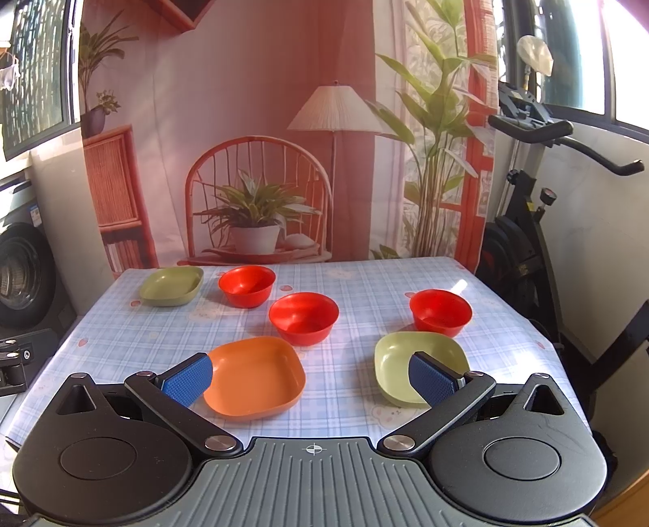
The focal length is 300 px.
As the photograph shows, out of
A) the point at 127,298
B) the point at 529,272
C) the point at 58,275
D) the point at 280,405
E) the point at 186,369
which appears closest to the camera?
the point at 186,369

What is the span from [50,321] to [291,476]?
176.0 centimetres

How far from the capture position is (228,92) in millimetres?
650

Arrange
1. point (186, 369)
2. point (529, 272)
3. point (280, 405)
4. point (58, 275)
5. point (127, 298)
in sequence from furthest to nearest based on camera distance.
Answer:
point (58, 275), point (529, 272), point (127, 298), point (280, 405), point (186, 369)

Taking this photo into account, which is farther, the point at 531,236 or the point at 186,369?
the point at 531,236

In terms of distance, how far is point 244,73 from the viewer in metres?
0.627

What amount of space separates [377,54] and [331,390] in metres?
0.787

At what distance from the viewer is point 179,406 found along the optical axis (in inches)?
2.74

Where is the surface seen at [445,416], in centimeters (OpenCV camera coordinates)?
(3.4, 3.3, 6.5)

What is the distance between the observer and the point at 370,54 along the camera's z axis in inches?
24.00

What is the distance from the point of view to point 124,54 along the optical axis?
546 mm

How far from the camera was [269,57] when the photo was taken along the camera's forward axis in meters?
0.608

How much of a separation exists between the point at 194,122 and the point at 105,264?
0.999m

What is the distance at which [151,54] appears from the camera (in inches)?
22.10

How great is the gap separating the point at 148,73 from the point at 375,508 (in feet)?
3.075

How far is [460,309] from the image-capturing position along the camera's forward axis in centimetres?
52.4

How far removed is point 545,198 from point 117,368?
3.736 feet

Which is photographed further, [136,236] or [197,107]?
[136,236]

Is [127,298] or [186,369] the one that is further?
[127,298]

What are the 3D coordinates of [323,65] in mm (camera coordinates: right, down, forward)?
(33, -551, 625)

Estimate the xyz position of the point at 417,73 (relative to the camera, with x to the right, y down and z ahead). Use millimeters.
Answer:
(288, -561, 636)

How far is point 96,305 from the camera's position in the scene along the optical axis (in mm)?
630

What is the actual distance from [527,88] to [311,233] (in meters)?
1.230
